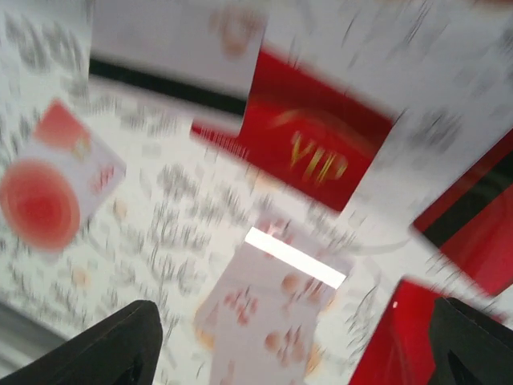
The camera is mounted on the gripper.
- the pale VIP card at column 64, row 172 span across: 54 mm
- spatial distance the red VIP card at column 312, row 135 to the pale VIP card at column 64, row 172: 141 mm
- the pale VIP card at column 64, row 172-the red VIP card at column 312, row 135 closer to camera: the red VIP card
